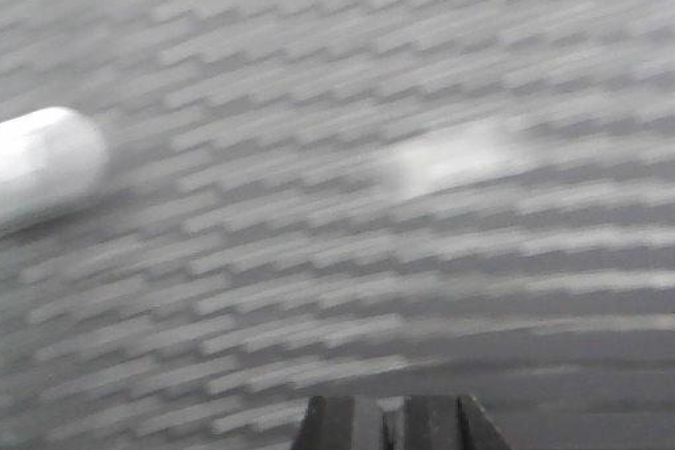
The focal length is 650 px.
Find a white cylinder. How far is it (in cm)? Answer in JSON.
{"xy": [38, 165], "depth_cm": 22.6}
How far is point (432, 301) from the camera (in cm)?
26.0
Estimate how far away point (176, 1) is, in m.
0.242
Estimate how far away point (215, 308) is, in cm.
26.3
